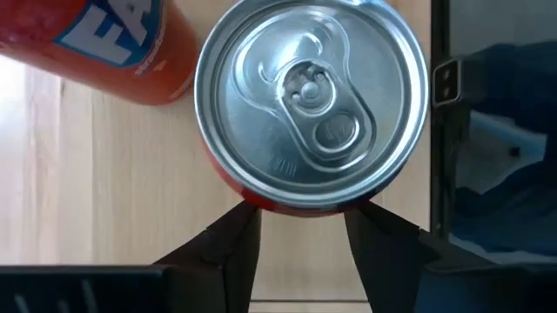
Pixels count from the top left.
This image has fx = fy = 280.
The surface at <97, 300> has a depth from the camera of 36 mm.
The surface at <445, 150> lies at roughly 325 mm from the camera.
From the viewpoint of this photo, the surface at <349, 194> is 84 mm away.
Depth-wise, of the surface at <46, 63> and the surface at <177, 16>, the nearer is the surface at <46, 63>.
